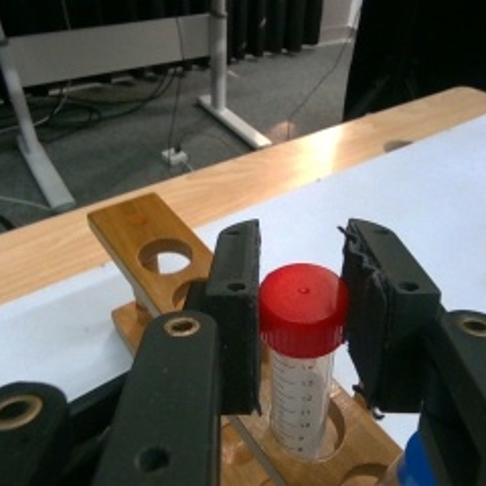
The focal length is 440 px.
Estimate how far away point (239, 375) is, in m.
0.082
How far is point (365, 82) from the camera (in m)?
1.527
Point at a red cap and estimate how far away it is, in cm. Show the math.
Position in the image: (304, 290)
Edge pixels: (303, 264), (303, 357)
Size in the image = 357 - 264 = 93 px
Actual size: about 2.2 cm
Depth = focal length * actual size / size in the image = 440 * 2.2 / 93 = 10.4 cm
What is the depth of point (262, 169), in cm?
44.4
